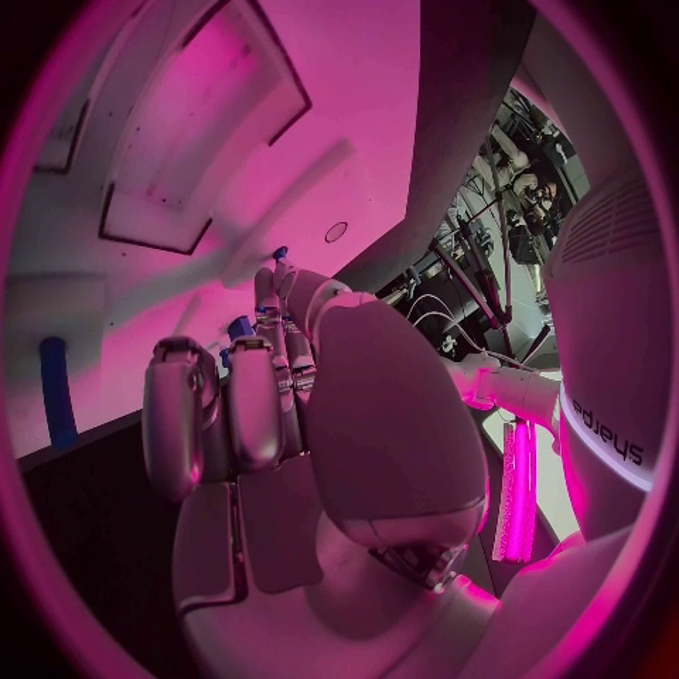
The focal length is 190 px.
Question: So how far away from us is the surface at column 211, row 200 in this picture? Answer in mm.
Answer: about 58 millimetres

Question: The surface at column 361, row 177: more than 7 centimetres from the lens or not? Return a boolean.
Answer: true

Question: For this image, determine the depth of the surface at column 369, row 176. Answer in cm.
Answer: about 12.2 centimetres

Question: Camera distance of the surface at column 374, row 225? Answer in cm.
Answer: about 19.7 centimetres

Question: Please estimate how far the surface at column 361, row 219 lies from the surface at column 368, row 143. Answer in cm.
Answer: about 7.8 centimetres

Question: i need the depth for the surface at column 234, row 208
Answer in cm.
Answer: about 8.1 centimetres

